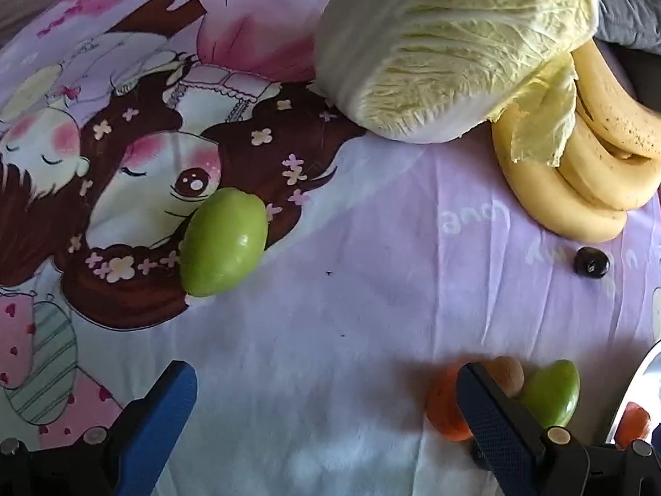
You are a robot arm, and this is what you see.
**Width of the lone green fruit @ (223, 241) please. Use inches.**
1.4 inches

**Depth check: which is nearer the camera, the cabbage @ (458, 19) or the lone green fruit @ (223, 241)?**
the cabbage

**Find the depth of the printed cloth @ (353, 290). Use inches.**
6.6 inches

